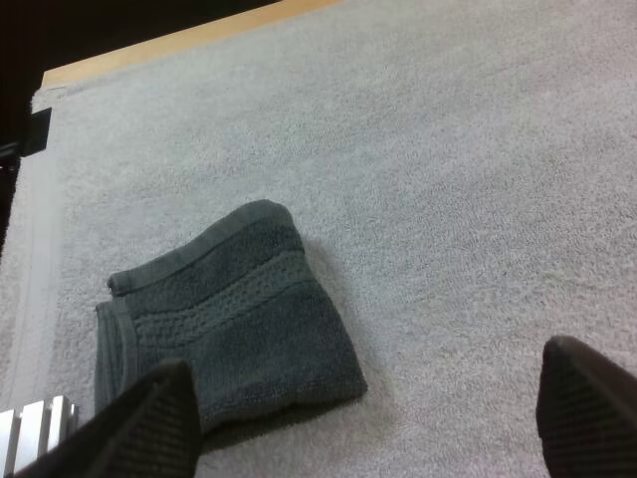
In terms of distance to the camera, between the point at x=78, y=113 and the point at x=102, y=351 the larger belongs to the point at x=78, y=113.
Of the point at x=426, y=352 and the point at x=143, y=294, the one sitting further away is the point at x=143, y=294.
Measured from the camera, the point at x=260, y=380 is 332 millimetres away.
